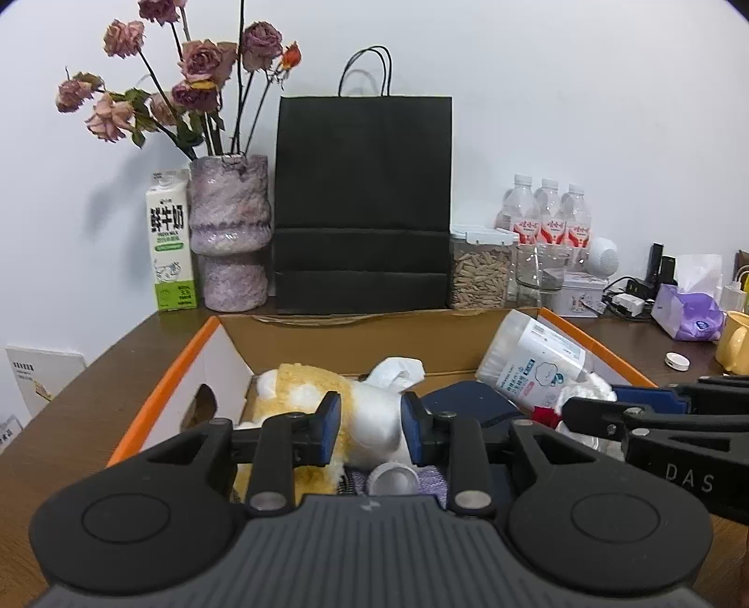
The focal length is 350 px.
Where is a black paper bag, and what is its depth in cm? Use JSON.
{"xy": [363, 205], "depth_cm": 47.9}
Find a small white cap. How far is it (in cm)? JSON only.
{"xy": [393, 479], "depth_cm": 18.5}
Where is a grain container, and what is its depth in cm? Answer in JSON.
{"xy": [480, 269], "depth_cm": 51.8}
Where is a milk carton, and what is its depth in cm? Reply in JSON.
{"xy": [171, 243], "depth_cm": 49.1}
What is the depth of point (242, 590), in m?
0.036
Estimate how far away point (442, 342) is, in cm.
33.9
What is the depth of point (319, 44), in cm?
47.6
